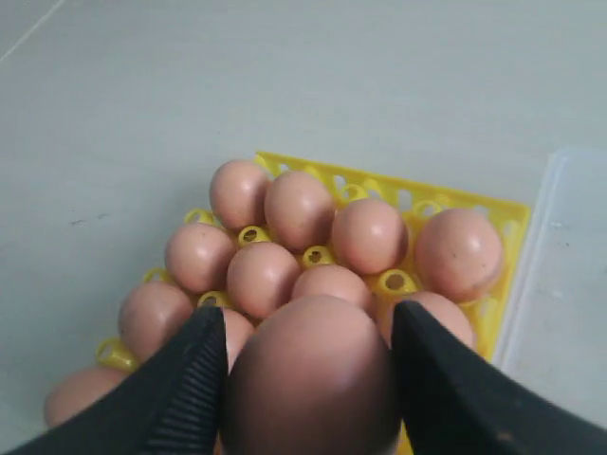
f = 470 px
Comparing how far the spot at pixel [52, 291] and the spot at pixel [552, 371] are from the camera, the nearer is the spot at pixel [552, 371].
The camera sees the spot at pixel [65, 306] at a depth of 34.4 centimetres.
The image puts the filled cups near [299, 209] at a depth of 25.6 centimetres.
Seen from the camera, of the spot at pixel [544, 249] and the spot at pixel [420, 139] the further one is the spot at pixel [420, 139].
